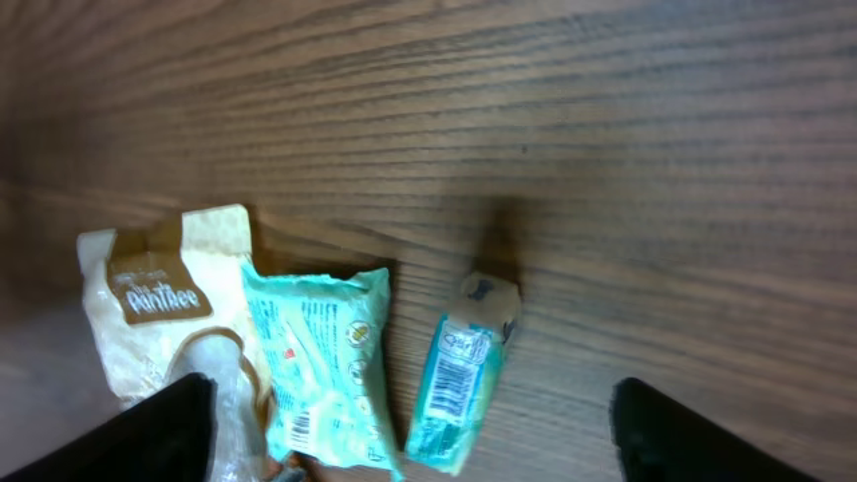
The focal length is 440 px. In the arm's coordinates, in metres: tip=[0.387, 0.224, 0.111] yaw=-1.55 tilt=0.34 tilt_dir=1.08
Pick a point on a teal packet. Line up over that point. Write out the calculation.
Teal packet: pixel (465, 359)
Going straight down, the gripper lands at: (500, 251)
Error right in the picture ~ -0.005 m
Error up in the picture ~ -0.027 m
Picture right, in the arm's axes = (cos(yaw), sin(yaw)) = (cos(-1.55), sin(-1.55)) = (0.021, -1.000)
Picture up, in the arm's axes = (-sin(yaw), cos(yaw)) = (1.000, 0.021)
Move = error right * picture right + error up * picture up = -0.005 * (0.021, -1.000) + (-0.027) * (1.000, 0.021) = (-0.027, 0.004) m
New position = tip + move = (0.387, 0.224) + (-0.027, 0.004) = (0.360, 0.228) m
Length of the move = sqrt((-0.027)**2 + 0.004**2) = 0.027 m
Lined up before moving (within 0.02 m)? 0.027 >= 0.02, so no
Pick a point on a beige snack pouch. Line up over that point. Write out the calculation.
Beige snack pouch: pixel (165, 299)
Going straight down, the gripper lands at: (500, 251)
Error right in the picture ~ -0.202 m
Error up in the picture ~ -0.047 m
Picture right, in the arm's axes = (cos(yaw), sin(yaw)) = (cos(-1.55), sin(-1.55)) = (0.021, -1.000)
Picture up, in the arm's axes = (-sin(yaw), cos(yaw)) = (1.000, 0.021)
Move = error right * picture right + error up * picture up = -0.202 * (0.021, -1.000) + (-0.047) * (1.000, 0.021) = (-0.051, 0.201) m
New position = tip + move = (0.387, 0.224) + (-0.051, 0.201) = (0.336, 0.425) m
Length of the move = sqrt((-0.051)**2 + 0.201**2) = 0.207 m
Lined up before moving (within 0.02 m)? 0.207 >= 0.02, so no
